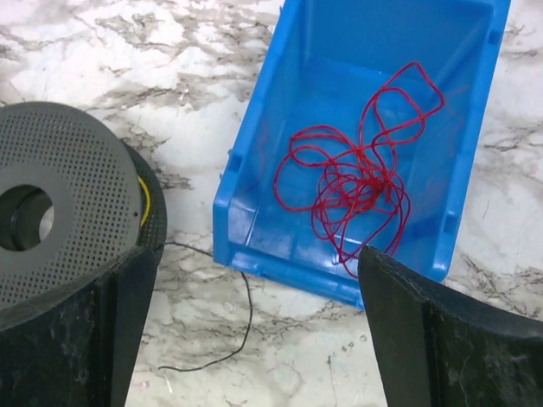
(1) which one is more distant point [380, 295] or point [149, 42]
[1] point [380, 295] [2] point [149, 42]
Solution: [2]
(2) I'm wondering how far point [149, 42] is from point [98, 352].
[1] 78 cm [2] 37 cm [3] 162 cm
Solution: [2]
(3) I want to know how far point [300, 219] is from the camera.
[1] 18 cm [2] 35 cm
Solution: [2]
